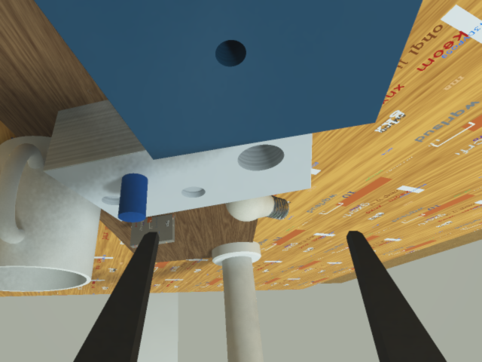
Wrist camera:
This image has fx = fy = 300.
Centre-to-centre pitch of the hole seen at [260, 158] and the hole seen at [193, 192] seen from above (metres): 0.065
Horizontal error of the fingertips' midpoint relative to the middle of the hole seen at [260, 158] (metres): 0.058
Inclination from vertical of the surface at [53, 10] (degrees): 90
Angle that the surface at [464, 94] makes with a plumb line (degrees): 90
